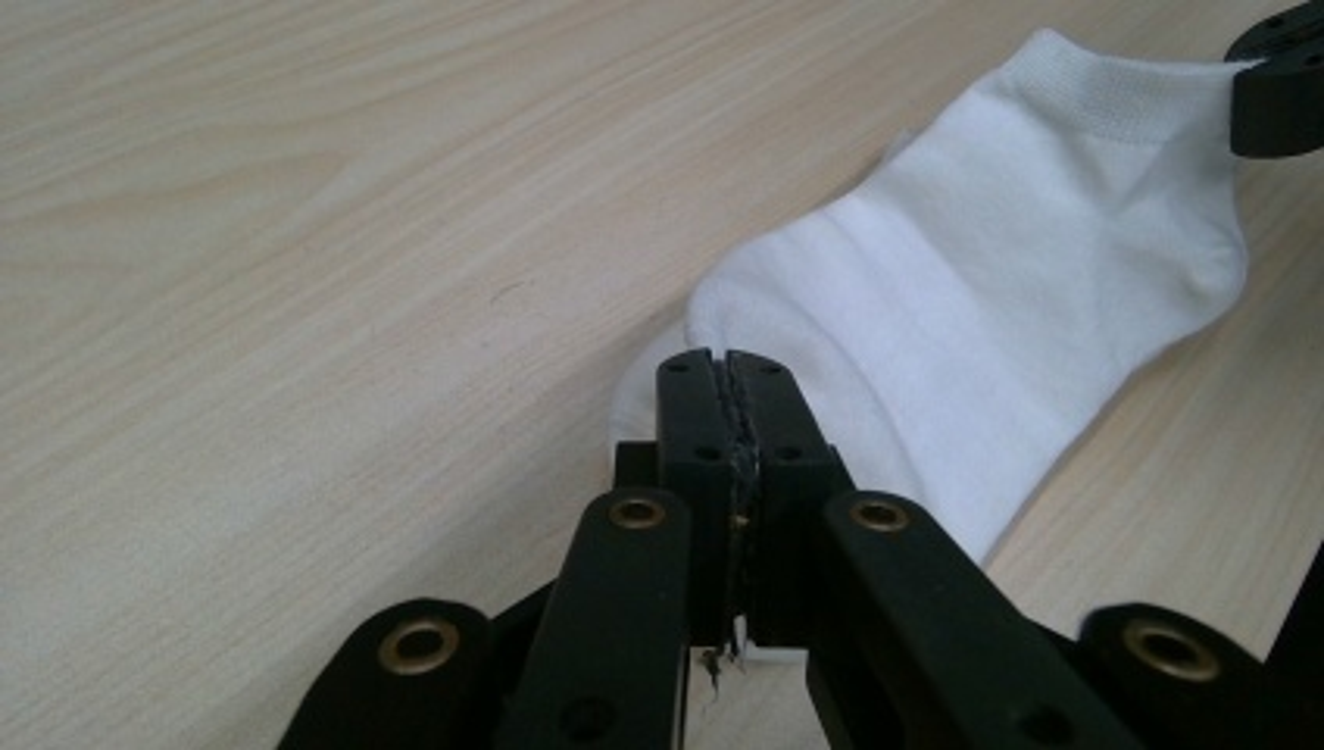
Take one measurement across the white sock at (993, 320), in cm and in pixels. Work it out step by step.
Physical size: about 8.3 cm
Endpoints: (858, 188), (1090, 415)
Size in the image = sqrt((1090 - 858)^2 + (415 - 188)^2) = 325 px
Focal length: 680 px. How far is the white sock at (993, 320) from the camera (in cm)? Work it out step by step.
Depth = focal length * physical size / size in the image = 680 * 8.3 / 325 = 17.4 cm
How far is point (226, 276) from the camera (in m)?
0.16
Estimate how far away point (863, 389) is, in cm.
13.0
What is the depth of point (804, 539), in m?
0.08
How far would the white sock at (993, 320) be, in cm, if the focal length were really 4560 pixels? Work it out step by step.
Depth = focal length * physical size / size in the image = 4560 * 8.3 / 325 = 116.5 cm
